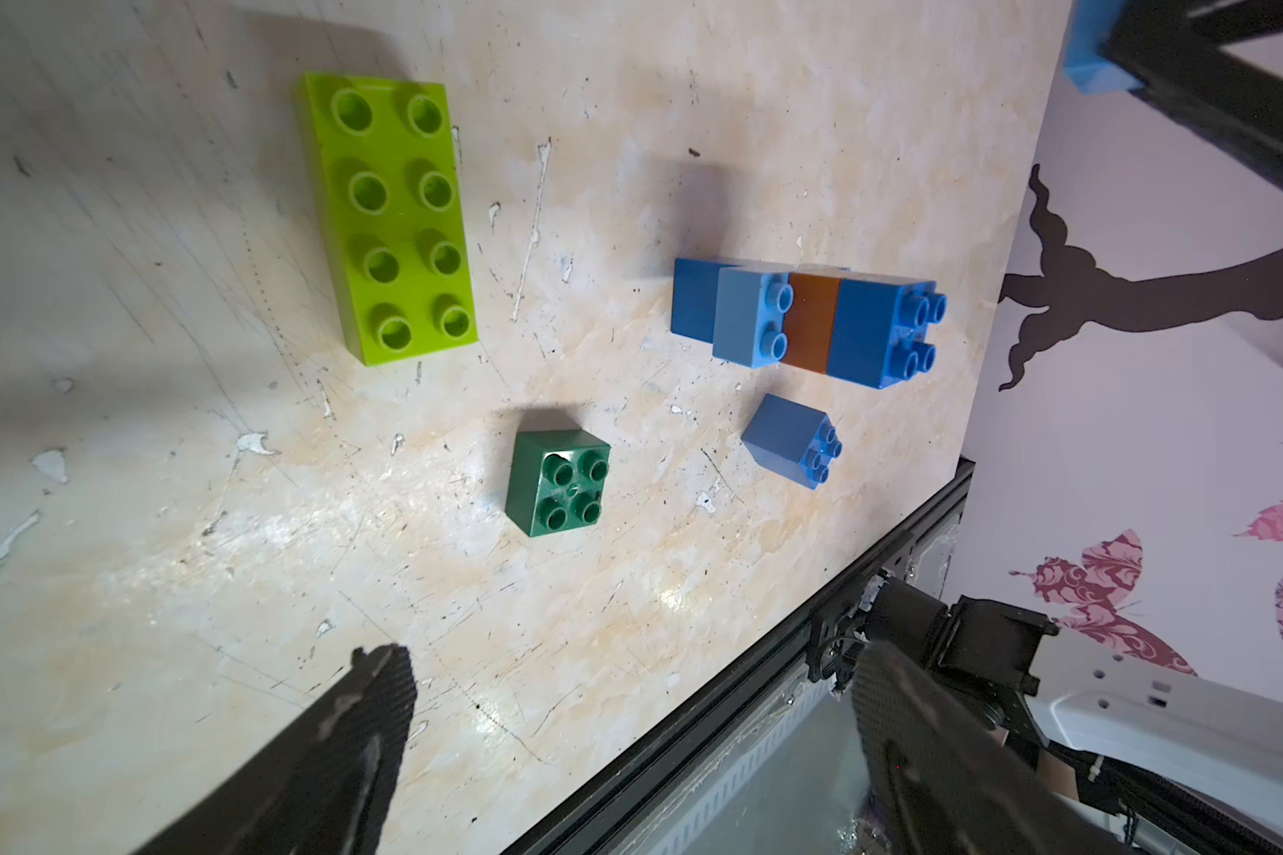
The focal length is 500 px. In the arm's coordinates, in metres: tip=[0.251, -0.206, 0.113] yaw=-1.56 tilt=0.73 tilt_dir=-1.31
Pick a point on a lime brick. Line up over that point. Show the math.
Lime brick: at (376, 128)
Where the gripper would land: (429, 481)
Error right in the picture: about -0.009 m
Error up in the picture: about 0.098 m
Picture right, in the arm's axes = (cos(yaw), sin(yaw)) = (cos(-1.56), sin(-1.56)) = (0.011, -1.000)
Picture up, in the arm's axes = (-sin(yaw), cos(yaw)) = (1.000, 0.011)
Move = error right * picture right + error up * picture up = -0.009 * (0.011, -1.000) + 0.098 * (1.000, 0.011) = (0.098, 0.010) m
Target = tip + move = (0.251, -0.206) + (0.098, 0.010) = (0.349, -0.196) m
Length of the move = sqrt(0.098^2 + 0.010^2) = 0.099 m
Lined up before the move (within 0.02 m)? 0.099 >= 0.02, so no
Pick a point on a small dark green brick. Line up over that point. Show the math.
Small dark green brick: at (559, 459)
Where the gripper would land: (429, 481)
Error right in the picture: about 0.039 m
Error up in the picture: about 0.003 m
Picture right, in the arm's axes = (cos(yaw), sin(yaw)) = (cos(-1.56), sin(-1.56)) = (0.011, -1.000)
Picture up, in the arm's axes = (-sin(yaw), cos(yaw)) = (1.000, 0.011)
Move = error right * picture right + error up * picture up = 0.039 * (0.011, -1.000) + 0.003 * (1.000, 0.011) = (0.003, -0.039) m
Target = tip + move = (0.251, -0.206) + (0.003, -0.039) = (0.254, -0.245) m
Length of the move = sqrt(0.003^2 + (-0.039)^2) = 0.039 m
Lined up before the move (within 0.02 m)? 0.039 >= 0.02, so no
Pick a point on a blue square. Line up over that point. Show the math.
Blue square: at (792, 440)
Where the gripper would land: (429, 481)
Error right in the picture: about 0.184 m
Error up in the picture: about -0.028 m (as if seen from straight overhead; perspective puts the point's pixel above the landing spot)
Picture right, in the arm's axes = (cos(yaw), sin(yaw)) = (cos(-1.56), sin(-1.56)) = (0.011, -1.000)
Picture up, in the arm's axes = (-sin(yaw), cos(yaw)) = (1.000, 0.011)
Move = error right * picture right + error up * picture up = 0.184 * (0.011, -1.000) + (-0.028) * (1.000, 0.011) = (-0.026, -0.184) m
Target = tip + move = (0.251, -0.206) + (-0.026, -0.184) = (0.225, -0.390) m
Length of the move = sqrt((-0.026)^2 + (-0.184)^2) = 0.186 m
Lined up before the move (within 0.02 m)? 0.186 >= 0.02, so no
